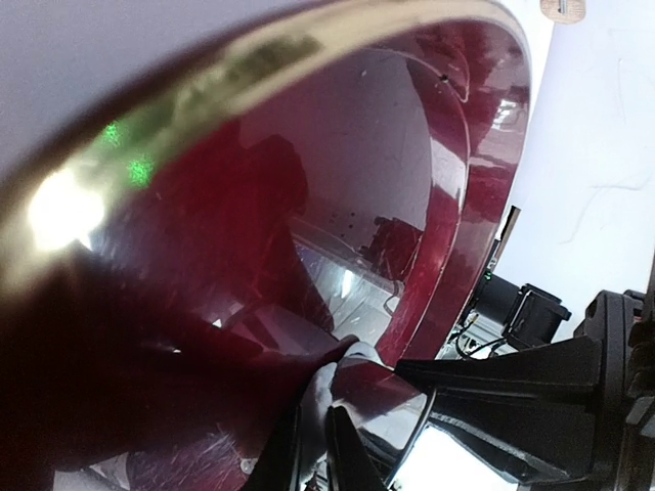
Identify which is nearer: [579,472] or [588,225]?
[579,472]

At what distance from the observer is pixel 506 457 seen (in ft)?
0.362

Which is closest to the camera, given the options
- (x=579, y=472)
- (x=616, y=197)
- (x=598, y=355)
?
(x=579, y=472)

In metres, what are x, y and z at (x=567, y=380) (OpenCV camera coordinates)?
(0.083, 0.047, 0.089)

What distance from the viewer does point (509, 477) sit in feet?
0.354

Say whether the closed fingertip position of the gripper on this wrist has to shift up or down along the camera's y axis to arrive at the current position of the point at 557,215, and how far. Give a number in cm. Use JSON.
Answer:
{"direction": "up", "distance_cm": 9.2}

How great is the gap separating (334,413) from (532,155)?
54.5 cm

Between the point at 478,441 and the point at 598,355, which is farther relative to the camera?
the point at 478,441

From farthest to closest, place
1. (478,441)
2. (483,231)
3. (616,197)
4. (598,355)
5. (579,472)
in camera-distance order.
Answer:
(616,197) → (483,231) → (478,441) → (598,355) → (579,472)

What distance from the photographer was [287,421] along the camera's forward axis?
3.14 inches

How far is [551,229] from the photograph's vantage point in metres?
0.514

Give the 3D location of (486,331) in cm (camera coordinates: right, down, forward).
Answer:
(24.3, 13.5, 45.4)

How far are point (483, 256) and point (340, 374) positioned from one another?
133 millimetres

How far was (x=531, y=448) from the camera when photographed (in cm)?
8.2

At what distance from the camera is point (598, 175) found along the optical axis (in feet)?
1.371

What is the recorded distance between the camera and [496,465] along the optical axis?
4.42 inches

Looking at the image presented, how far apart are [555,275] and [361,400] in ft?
2.012

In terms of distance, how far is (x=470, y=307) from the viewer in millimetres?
455

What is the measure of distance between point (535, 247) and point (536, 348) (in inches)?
21.47

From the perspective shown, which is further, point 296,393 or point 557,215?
point 557,215

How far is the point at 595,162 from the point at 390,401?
1.754 ft

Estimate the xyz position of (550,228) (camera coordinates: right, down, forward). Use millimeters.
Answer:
(402, -18, 515)

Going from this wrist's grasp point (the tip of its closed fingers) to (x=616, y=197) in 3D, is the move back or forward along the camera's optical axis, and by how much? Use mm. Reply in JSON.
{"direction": "forward", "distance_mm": 316}

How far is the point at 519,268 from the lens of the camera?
0.588m

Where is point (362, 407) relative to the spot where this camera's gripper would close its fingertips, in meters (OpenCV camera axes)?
(0.014, 0.002, 0.009)

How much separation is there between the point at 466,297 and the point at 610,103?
42.7cm

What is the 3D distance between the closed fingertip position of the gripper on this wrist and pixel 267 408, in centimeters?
1.6
